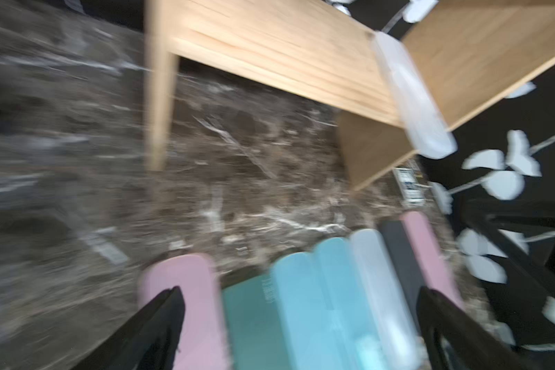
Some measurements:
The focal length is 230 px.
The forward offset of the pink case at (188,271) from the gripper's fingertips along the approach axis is fourteen centimetres.
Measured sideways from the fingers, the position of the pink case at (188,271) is fourteen centimetres to the left.
